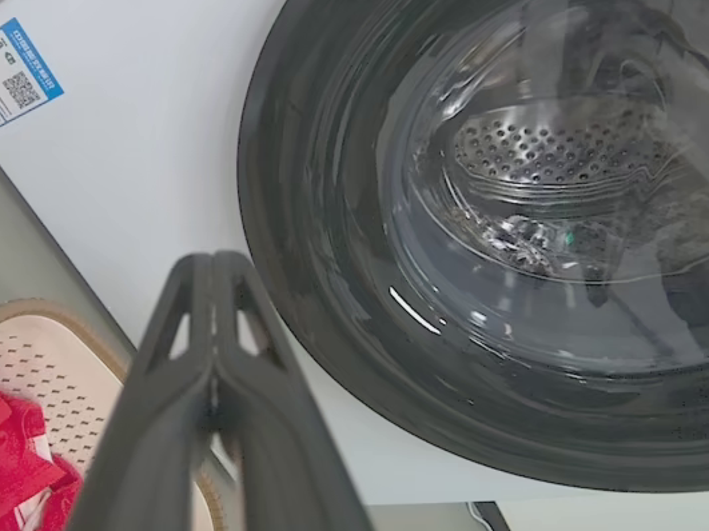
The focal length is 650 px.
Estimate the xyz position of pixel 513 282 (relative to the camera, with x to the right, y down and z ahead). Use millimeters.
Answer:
(120, 12, 545)

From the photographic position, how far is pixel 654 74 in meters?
0.44

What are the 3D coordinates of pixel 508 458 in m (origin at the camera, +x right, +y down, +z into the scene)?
(0.122, 0.158, 0.583)

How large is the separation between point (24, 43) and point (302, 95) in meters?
0.23

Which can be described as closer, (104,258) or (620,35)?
(620,35)

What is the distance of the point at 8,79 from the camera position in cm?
48.0

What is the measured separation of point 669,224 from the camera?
1.613 feet

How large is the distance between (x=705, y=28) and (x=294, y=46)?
0.780ft

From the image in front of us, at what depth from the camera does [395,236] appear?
0.51 metres

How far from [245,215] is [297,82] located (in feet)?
0.36

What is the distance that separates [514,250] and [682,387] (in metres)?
0.15

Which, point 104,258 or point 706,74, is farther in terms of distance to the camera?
point 104,258

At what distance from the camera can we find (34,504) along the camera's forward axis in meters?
0.48

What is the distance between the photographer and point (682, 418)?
530mm

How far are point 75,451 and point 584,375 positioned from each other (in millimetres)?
404

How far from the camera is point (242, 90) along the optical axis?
1.513 feet

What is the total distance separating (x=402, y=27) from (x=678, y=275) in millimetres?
266

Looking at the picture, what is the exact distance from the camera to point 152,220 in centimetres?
54.2

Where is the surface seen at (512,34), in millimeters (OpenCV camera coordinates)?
(98, -148, 434)

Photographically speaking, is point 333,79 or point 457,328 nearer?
point 333,79

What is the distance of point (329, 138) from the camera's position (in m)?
0.45
